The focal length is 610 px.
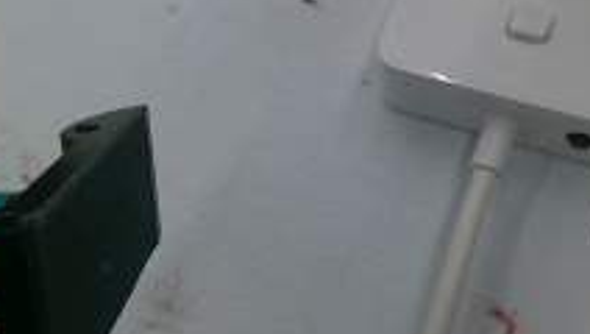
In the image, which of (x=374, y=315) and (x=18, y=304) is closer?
(x=18, y=304)

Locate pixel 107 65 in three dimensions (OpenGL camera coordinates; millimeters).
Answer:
(-74, 41, -243)

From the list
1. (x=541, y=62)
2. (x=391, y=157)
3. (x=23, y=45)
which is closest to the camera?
(x=541, y=62)

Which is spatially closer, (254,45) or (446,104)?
(446,104)

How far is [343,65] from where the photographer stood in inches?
8.71

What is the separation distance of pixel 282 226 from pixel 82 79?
10.5 centimetres

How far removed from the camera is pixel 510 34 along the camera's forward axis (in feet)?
0.586

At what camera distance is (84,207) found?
0.083 meters

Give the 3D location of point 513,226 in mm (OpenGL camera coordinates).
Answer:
(69, -19, -187)

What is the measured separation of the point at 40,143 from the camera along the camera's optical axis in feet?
0.770

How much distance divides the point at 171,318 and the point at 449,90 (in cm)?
11.3

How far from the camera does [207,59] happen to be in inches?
9.21

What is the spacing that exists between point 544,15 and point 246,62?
10.8cm

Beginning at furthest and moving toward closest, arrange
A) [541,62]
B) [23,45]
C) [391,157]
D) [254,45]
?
[23,45] → [254,45] → [391,157] → [541,62]

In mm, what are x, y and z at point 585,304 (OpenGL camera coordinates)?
(85, -40, -174)

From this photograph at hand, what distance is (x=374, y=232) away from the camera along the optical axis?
195mm

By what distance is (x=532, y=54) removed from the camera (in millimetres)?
175

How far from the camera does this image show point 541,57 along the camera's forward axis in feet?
0.573

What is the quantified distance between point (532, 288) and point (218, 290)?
97 mm

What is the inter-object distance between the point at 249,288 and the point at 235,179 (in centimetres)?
3.8

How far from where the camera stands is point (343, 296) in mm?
189

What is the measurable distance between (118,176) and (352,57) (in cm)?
14.3

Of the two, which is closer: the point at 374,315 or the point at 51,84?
the point at 374,315
